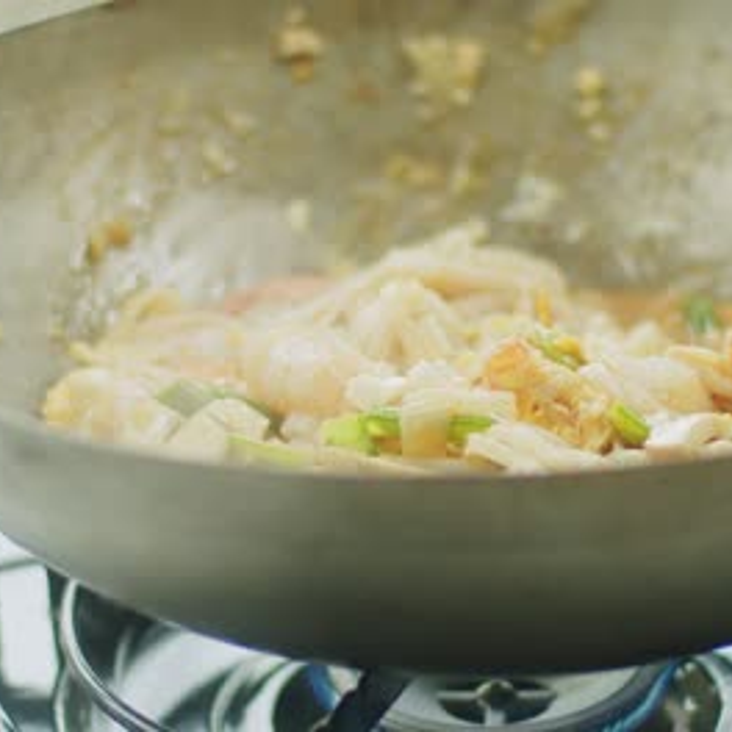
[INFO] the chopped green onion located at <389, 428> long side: 4cm.
